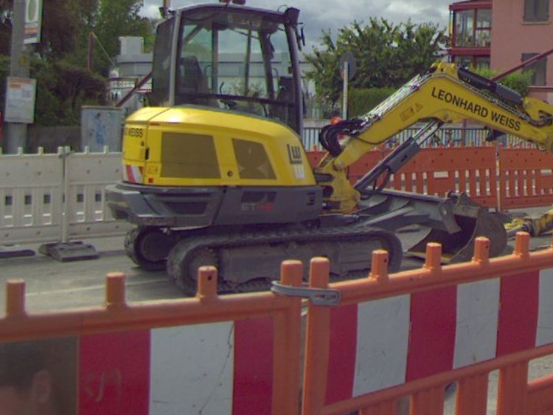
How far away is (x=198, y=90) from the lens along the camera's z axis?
7.63 metres

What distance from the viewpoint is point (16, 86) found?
651 inches

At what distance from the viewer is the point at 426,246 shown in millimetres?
9161

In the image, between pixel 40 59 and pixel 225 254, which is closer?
pixel 225 254

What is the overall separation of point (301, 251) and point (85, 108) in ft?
35.7

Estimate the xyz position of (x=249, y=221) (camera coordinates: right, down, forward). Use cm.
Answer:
(-24, 11, 773)

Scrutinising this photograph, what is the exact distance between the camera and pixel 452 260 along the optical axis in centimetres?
841

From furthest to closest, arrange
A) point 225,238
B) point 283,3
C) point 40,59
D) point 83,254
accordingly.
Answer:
point 40,59
point 83,254
point 283,3
point 225,238

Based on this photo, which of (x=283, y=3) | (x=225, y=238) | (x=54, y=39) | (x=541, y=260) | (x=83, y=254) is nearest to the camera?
(x=225, y=238)

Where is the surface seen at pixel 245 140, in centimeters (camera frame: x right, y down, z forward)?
(-26, -56, 720)

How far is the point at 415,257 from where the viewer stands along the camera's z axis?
335 inches

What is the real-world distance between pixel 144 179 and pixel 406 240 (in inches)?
127

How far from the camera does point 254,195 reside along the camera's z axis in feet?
24.2

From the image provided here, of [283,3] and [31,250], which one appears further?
[31,250]

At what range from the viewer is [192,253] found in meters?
7.05

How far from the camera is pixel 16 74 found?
1652cm

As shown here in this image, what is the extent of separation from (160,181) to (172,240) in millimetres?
1289

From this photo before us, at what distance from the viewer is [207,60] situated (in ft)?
28.1

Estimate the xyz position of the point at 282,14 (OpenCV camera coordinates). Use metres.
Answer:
(0.06, -1.76, 7.82)

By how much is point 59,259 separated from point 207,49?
8.21ft

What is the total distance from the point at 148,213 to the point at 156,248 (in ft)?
4.05

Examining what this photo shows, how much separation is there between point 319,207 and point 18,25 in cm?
1049

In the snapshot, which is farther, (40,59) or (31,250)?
(40,59)
